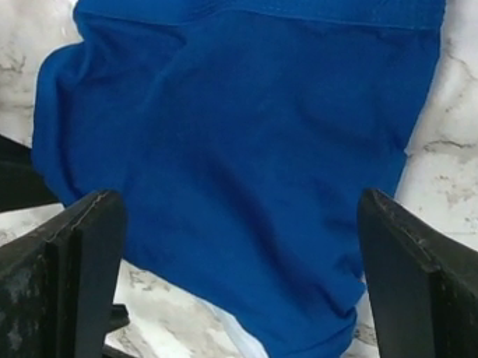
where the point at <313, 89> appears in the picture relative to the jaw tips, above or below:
Above.
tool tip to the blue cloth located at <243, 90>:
7.3cm.
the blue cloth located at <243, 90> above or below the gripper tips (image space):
Above.
